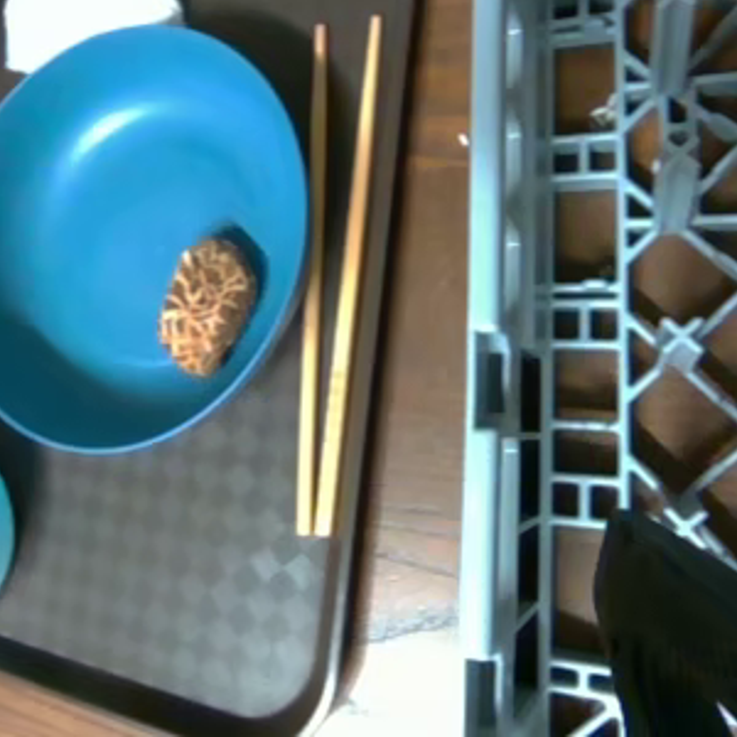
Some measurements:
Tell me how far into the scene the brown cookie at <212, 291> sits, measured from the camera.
36.7 centimeters.
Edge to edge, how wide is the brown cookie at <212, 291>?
4.0 centimeters.
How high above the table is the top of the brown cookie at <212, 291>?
2.8 centimeters.
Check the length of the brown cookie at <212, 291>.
5.9 centimeters.
